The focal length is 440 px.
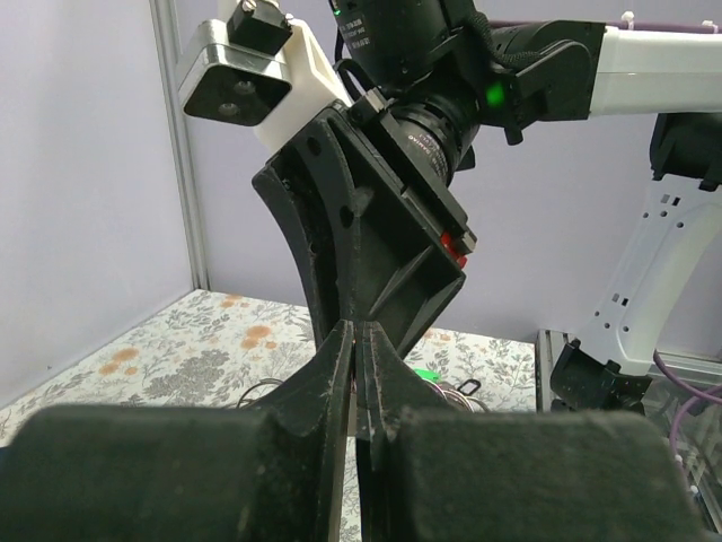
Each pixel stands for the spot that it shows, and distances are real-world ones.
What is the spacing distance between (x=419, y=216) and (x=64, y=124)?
0.70m

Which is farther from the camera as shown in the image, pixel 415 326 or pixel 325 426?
pixel 415 326

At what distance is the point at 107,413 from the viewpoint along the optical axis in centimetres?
3.3

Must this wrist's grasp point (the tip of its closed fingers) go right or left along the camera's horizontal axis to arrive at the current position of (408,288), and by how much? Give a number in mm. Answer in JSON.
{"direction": "right", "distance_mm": 25}

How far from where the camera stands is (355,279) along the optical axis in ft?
0.60

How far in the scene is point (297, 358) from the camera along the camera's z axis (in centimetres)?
72.1

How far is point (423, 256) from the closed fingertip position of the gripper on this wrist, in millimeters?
65

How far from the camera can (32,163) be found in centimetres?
62.4

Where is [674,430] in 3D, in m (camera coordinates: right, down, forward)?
(0.401, 0.198, 0.560)

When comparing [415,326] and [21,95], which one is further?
[21,95]

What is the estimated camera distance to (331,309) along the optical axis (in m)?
0.20

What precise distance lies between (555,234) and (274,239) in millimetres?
542

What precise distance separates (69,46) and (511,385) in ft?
2.75

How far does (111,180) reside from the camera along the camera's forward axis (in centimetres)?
75.3

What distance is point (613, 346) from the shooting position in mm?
439

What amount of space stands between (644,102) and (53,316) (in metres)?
0.81

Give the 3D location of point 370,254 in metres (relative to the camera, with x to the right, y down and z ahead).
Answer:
(0.003, -0.010, 0.196)

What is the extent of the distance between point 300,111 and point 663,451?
0.686 feet

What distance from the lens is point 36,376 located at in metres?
0.66

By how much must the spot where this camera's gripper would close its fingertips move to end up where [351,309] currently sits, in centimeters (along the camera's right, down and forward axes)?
(-0.1, -0.5, 3.1)

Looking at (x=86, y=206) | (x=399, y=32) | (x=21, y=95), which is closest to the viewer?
(x=399, y=32)

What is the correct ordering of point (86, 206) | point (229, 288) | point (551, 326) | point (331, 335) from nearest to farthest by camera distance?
point (331, 335)
point (86, 206)
point (551, 326)
point (229, 288)

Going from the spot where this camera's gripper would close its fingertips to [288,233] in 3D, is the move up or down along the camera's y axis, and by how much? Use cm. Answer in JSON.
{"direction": "up", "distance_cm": 4.0}

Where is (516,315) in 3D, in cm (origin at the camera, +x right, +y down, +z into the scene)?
(28.6, 7.2, 82.3)

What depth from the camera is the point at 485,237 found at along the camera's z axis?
2.580 feet

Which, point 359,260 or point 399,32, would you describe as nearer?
point 359,260

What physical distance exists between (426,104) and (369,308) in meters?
0.12
